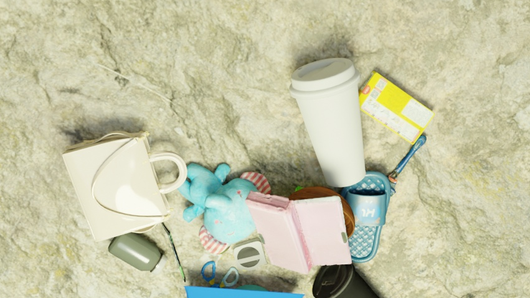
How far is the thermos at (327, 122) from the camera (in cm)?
107.1
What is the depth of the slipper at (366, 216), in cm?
117.7
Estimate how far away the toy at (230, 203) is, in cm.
110.5
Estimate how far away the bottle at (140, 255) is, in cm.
114.1
